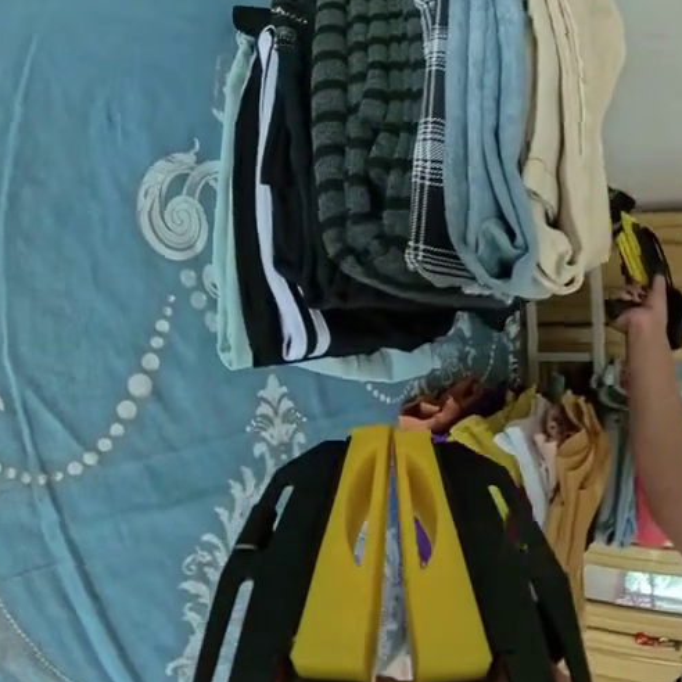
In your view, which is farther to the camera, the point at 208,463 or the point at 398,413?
the point at 398,413

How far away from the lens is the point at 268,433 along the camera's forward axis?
0.452 metres

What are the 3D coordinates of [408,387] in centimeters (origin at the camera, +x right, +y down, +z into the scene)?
(11.6, 7.8, 66.5)

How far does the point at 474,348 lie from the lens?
0.864 m

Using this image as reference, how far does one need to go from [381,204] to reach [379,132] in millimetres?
64

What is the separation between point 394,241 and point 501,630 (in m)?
0.275

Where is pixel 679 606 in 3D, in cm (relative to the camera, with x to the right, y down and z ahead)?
(142.3, 102.1, 94.6)

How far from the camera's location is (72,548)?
0.873 feet

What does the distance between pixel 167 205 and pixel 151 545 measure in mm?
335

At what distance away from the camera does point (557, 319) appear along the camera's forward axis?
1262 millimetres

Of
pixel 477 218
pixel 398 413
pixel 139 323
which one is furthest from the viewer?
pixel 398 413

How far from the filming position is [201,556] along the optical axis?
361 millimetres

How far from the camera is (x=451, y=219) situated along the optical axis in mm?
258

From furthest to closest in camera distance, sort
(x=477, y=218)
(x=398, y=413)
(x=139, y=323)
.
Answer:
(x=398, y=413)
(x=139, y=323)
(x=477, y=218)

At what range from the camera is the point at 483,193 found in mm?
253

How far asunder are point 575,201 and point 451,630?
318 millimetres

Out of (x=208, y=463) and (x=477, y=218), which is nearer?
(x=477, y=218)

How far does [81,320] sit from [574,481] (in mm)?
694

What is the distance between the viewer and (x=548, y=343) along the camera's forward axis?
4.221 ft

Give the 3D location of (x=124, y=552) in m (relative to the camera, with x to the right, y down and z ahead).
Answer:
(-0.212, 0.182, 0.300)

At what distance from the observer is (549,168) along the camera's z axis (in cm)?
26.6

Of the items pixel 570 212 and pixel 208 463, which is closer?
pixel 570 212

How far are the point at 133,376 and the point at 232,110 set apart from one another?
318 millimetres
